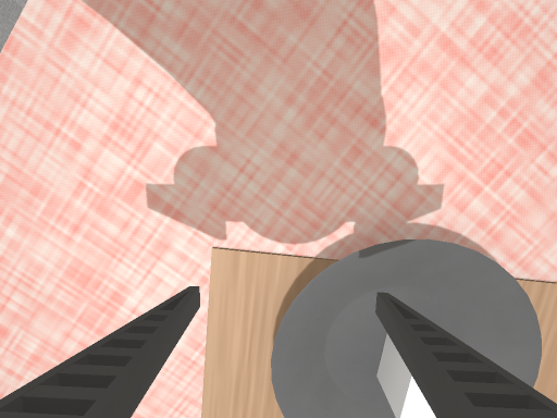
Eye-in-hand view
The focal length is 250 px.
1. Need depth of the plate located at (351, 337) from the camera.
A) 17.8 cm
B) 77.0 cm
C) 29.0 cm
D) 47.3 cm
A) 17.8 cm
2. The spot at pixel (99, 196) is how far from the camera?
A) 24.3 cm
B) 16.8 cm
B) 16.8 cm
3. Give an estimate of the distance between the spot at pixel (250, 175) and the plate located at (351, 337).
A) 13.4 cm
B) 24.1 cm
A) 13.4 cm
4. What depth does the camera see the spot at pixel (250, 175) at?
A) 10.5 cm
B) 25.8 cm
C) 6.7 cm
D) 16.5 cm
D) 16.5 cm
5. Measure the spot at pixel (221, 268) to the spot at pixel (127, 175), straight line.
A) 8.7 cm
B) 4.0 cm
A) 8.7 cm
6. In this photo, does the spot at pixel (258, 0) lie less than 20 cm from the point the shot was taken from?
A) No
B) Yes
B) Yes
